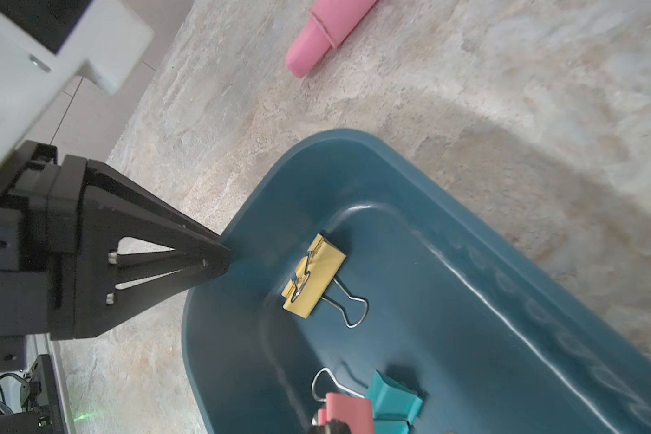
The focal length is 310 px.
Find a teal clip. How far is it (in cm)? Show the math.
Pixel: (396, 402)
Opposite edges: (367, 389), (416, 417)
Span in the image = sqrt((416 - 367)^2 + (417 - 389)^2) = 56 px
Actual span ≈ 3.0 cm
Distance from the camera = focal length * actual span / span in the image = 310 * 3.0 / 56 = 16.6 cm
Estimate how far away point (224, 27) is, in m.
0.359
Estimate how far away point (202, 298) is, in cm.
20.3
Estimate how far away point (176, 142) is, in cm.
36.8
